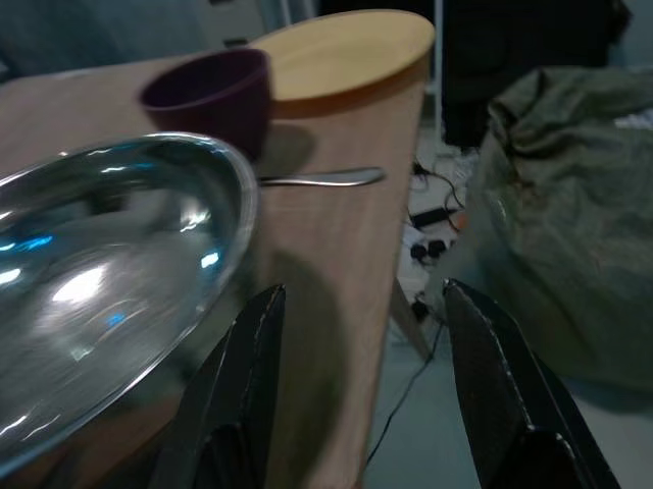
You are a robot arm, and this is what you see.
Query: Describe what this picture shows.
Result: An open black gripper is seen above the edge of a wooden table that has a shiny metal bowl, a dark purple cup, a yellow plate and a metal utensil on it, with cables and a large greenish-grey cloth or bag beyond the table.
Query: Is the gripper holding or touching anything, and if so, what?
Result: Nothing, its jaws are open
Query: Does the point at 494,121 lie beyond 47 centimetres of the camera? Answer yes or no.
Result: Yes.
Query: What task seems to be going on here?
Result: The gripper seems to be moving around tableware on a table, perhaps to pick something up or tidy it, though the exact task isn't clear.
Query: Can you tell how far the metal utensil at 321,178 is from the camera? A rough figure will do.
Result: ~29 centimetres.
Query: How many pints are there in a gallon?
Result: There are 8 pints in a gallon.
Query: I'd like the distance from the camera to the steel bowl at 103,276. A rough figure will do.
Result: ~21 centimetres.
